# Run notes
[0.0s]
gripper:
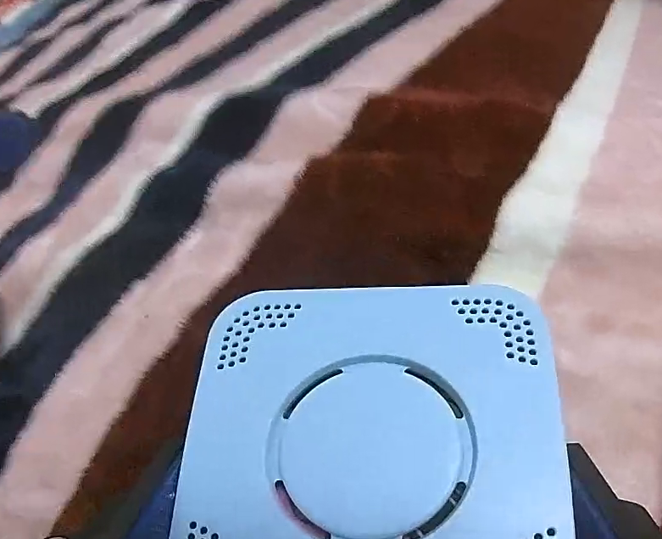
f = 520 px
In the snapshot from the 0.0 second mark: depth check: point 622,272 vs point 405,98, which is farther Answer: point 405,98
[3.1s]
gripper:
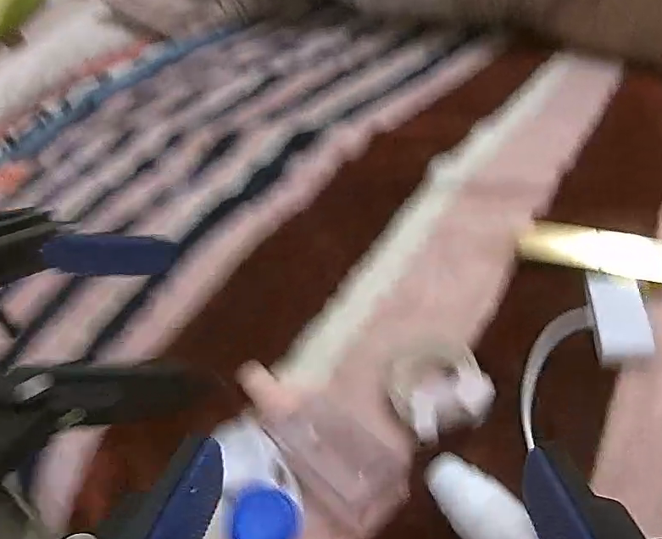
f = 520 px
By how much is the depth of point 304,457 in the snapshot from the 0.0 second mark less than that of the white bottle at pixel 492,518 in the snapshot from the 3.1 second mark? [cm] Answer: 7.1 centimeters
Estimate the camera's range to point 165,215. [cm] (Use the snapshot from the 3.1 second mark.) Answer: 37.9 centimeters
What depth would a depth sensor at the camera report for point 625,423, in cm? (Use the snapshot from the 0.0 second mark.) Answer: 12.0 centimeters
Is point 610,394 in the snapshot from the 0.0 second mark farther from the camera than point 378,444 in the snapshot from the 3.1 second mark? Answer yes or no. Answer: no
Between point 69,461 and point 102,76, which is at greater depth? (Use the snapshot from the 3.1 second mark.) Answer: point 102,76
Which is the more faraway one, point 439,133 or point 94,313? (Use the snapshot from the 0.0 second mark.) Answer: point 439,133
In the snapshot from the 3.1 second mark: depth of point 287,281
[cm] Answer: 29.9 centimeters
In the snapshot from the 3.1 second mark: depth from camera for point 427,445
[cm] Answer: 21.1 centimeters
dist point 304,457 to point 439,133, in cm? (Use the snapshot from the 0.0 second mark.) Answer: 14.6 centimeters
